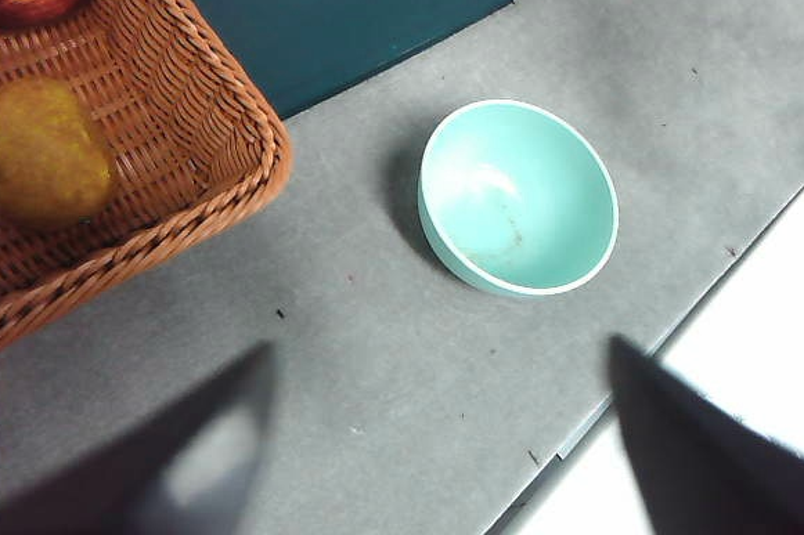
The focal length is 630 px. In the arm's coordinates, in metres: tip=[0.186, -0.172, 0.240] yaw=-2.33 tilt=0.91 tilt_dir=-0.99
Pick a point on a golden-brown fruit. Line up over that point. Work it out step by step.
Golden-brown fruit: pixel (46, 156)
Spot straight below the gripper: (320, 480)
Gap right in the image: about -0.136 m
Gap up in the image: about 0.119 m
Image right, in the arm's axes = (cos(yaw), sin(yaw)) = (cos(-2.33), sin(-2.33)) = (-0.688, -0.725)
Image up, in the arm's axes = (-sin(yaw), cos(yaw)) = (0.725, -0.688)
Move = gap right * image right + gap up * image up = -0.136 * (-0.688, -0.725) + 0.119 * (0.725, -0.688) = (0.180, 0.017) m
Goal = tip + move = (0.186, -0.172) + (0.180, 0.017) = (0.366, -0.155) m
Length of the move = sqrt(0.180^2 + 0.017^2) = 0.181 m
Already lined up (within 0.02 m)? 0.181 >= 0.02, so no
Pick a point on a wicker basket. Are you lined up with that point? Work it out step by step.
Wicker basket: pixel (169, 149)
Spot straight below the gripper: (320, 480)
Gap right in the image: about -0.098 m
Gap up in the image: about 0.160 m
Image right, in the arm's axes = (cos(yaw), sin(yaw)) = (cos(-2.33), sin(-2.33)) = (-0.688, -0.725)
Image up, in the arm's axes = (-sin(yaw), cos(yaw)) = (0.725, -0.688)
Move = gap right * image right + gap up * image up = -0.098 * (-0.688, -0.725) + 0.160 * (0.725, -0.688) = (0.183, -0.039) m
Goal = tip + move = (0.186, -0.172) + (0.183, -0.039) = (0.369, -0.211) m
Length of the move = sqrt(0.183^2 + (-0.039)^2) = 0.187 m
Lined up (within 0.02 m)? 0.187 >= 0.02, so no
